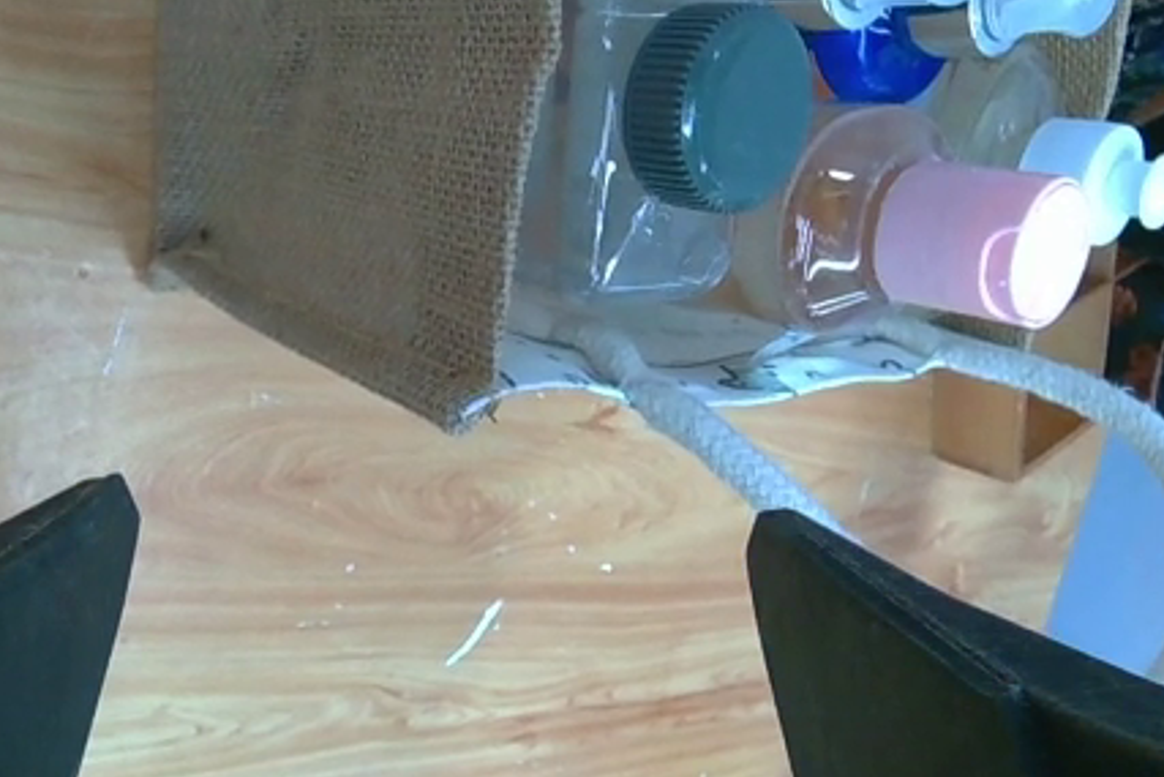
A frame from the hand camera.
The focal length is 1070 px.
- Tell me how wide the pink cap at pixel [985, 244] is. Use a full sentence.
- The physical width of the pink cap at pixel [985, 244] comes out to 0.029 m.
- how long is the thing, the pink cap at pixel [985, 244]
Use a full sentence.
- Physically, the pink cap at pixel [985, 244] is about 0.041 m in length.
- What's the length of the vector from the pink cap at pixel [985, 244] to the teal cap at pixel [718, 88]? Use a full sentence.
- The direct distance between the pink cap at pixel [985, 244] and the teal cap at pixel [718, 88] works out to 0.069 m.
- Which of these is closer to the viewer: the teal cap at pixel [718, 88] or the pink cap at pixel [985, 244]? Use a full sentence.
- In the comparison between the teal cap at pixel [718, 88] and the pink cap at pixel [985, 244], the closer to the camera is the teal cap.
